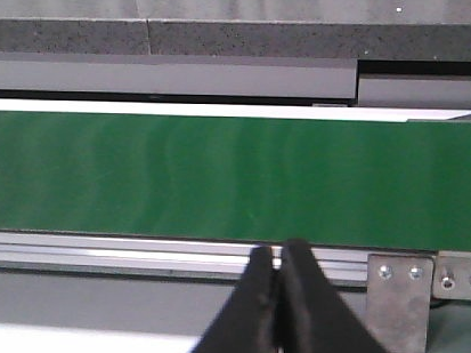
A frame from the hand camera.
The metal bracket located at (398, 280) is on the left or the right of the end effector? Right.
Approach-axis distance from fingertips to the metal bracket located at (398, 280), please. Approximately 5.7 in.
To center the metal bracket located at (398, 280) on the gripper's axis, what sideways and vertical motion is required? Right by 2.4 in and down by 4.0 in.
